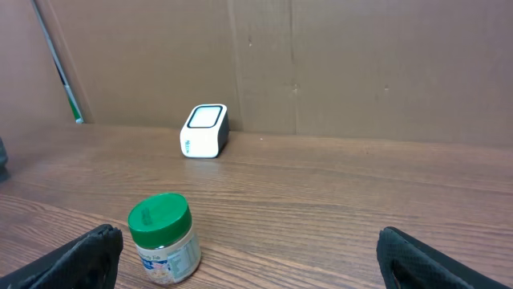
What lateral offset do the fingertips have to make up to be aligned with the jar at (161, 225) (mm)? Digits only. Positive means right.
-95
How far must you still advance to be level with the jar at (161, 225) (mm)? Digits only.
133
